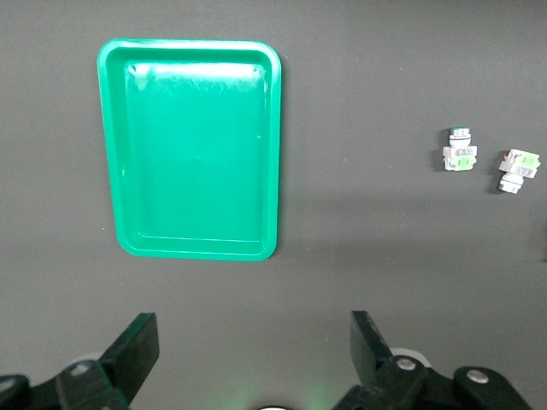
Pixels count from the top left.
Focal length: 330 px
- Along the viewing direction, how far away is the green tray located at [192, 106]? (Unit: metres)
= 0.505
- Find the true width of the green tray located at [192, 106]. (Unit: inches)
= 10.3
